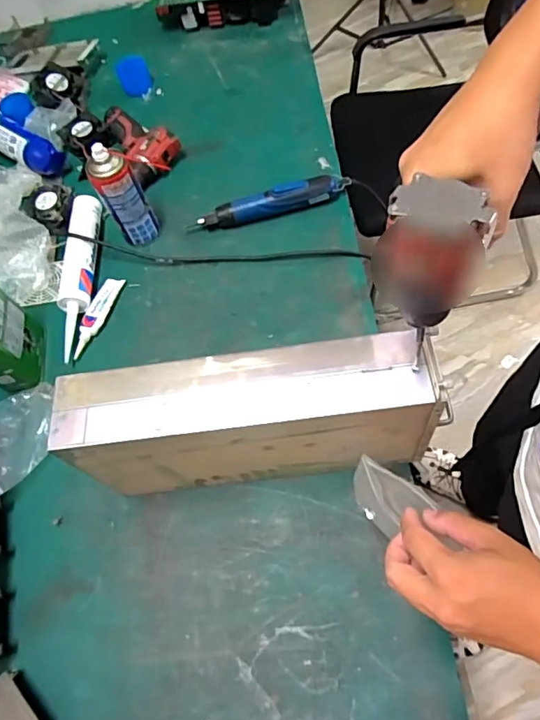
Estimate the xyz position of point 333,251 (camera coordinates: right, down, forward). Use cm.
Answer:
(10.4, -17.8, 82.7)

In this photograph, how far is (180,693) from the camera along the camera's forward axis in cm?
58.4

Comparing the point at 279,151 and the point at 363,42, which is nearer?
the point at 279,151

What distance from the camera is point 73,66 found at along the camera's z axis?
106.9 cm

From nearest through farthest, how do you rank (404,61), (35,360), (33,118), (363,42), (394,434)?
(394,434)
(35,360)
(33,118)
(363,42)
(404,61)

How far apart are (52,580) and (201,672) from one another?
0.22 metres

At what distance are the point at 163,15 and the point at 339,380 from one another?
1032 mm

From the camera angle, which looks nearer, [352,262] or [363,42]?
[352,262]

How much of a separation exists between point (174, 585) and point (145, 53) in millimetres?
1055

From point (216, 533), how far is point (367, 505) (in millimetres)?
212

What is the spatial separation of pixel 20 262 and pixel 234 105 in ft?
1.71

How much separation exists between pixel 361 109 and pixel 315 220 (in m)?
0.66

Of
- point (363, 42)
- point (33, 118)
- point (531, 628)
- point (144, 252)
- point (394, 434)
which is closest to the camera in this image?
point (531, 628)

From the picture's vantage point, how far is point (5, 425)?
742mm

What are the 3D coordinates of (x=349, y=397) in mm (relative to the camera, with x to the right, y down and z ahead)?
(78, 36, 502)

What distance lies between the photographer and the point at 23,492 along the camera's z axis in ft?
2.35

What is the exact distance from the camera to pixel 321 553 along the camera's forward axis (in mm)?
635

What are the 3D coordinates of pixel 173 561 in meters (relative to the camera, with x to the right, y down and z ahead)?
(-0.122, 0.254, 0.653)

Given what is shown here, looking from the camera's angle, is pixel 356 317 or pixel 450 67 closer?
pixel 356 317

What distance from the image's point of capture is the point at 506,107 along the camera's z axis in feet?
1.06

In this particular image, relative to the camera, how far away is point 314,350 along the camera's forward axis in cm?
52.5

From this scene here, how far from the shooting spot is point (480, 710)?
1.16m

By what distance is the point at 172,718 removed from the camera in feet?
1.88
